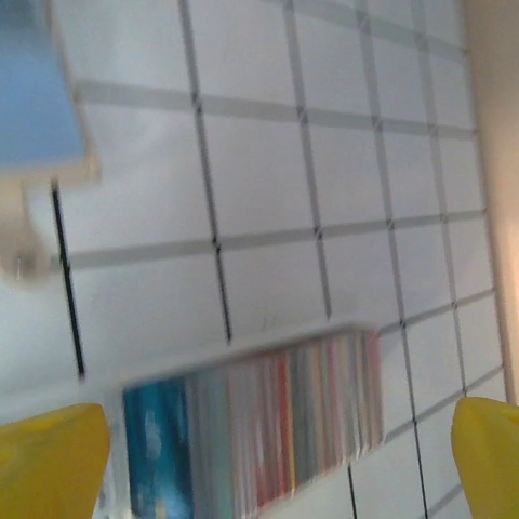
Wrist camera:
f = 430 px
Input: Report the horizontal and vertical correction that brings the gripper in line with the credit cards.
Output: 4 millimetres to the right and 125 millimetres down should do it.
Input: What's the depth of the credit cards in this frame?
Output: Looks like 253 millimetres.
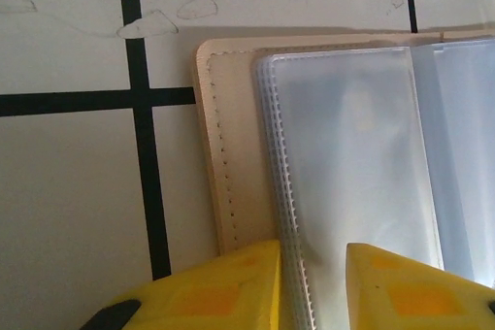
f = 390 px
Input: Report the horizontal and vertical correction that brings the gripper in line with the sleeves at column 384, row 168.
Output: 23 millimetres to the right and 5 millimetres up should do it.
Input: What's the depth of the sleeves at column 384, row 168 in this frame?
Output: Looks like 121 millimetres.
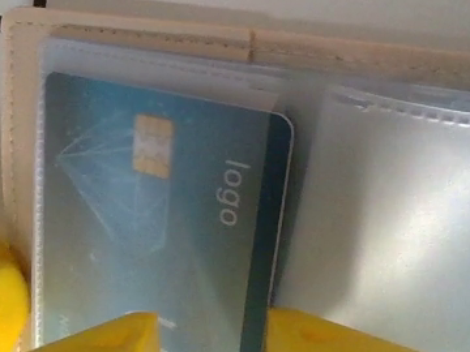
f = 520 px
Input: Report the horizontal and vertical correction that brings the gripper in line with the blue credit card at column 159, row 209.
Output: 10 millimetres to the left and 17 millimetres up should do it.
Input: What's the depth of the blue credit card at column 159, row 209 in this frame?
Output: Looks like 100 millimetres.
